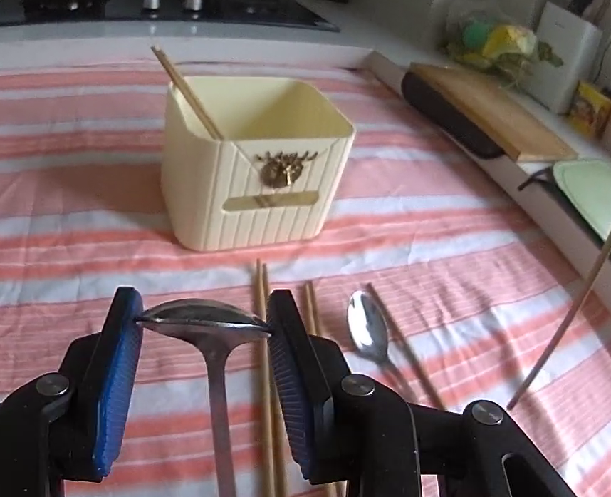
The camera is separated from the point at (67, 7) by 26.8 in.
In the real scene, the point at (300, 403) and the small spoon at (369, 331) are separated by 12.2 in, point to point.
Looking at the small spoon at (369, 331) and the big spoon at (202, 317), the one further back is the small spoon.
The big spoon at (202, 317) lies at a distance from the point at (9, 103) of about 22.7 in.
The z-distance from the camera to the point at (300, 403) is 3.3 in.
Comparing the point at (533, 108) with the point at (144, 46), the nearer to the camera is the point at (144, 46).
